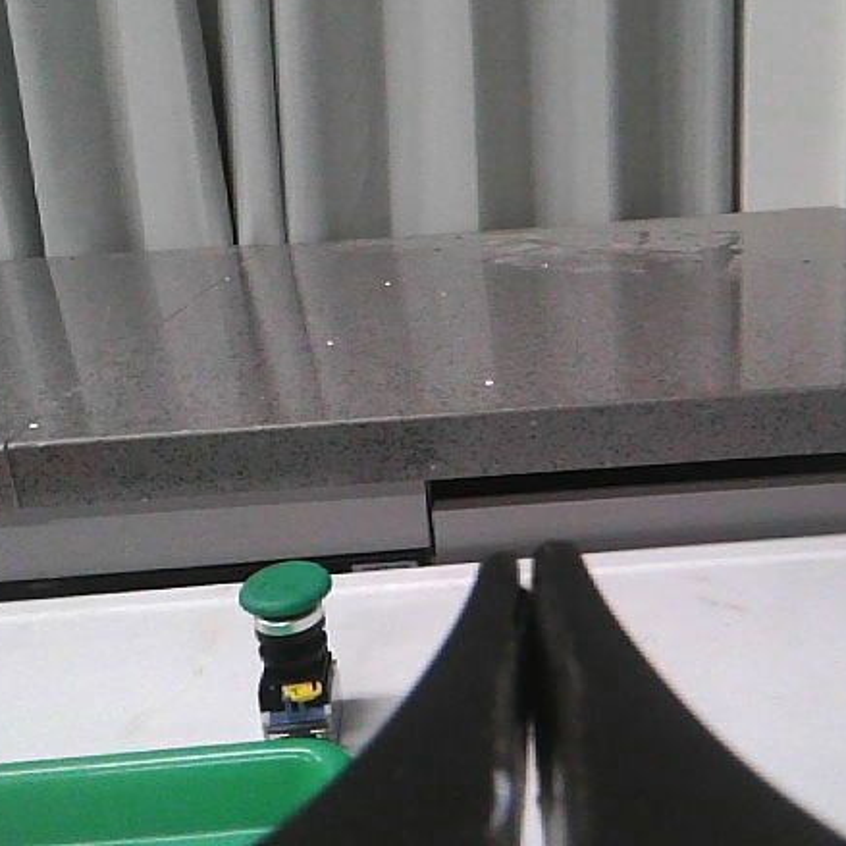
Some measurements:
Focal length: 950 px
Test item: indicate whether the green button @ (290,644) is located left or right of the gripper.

left

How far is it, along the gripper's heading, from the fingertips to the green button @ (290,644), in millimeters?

232 mm

